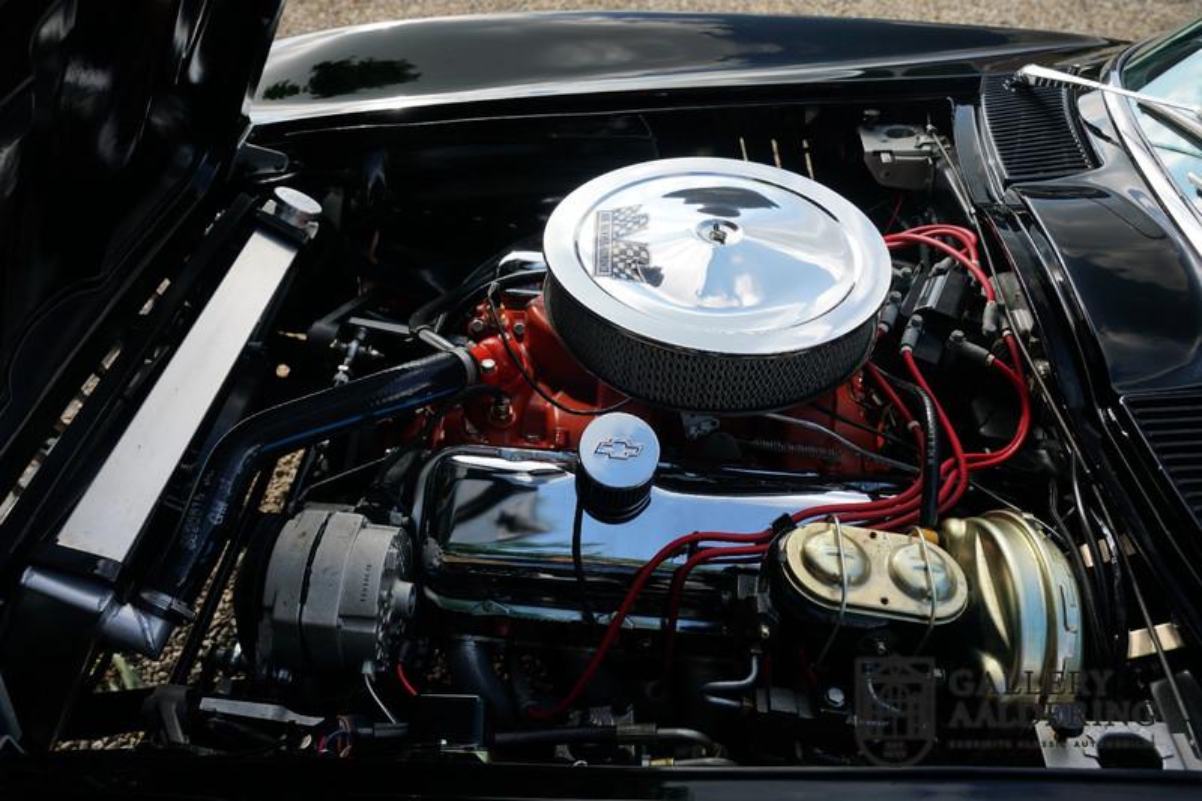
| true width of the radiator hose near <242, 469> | 0.05 meters |
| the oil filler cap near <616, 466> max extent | 0.10 meters |
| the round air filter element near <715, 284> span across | 0.35 meters |
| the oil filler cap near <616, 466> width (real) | 0.07 meters |
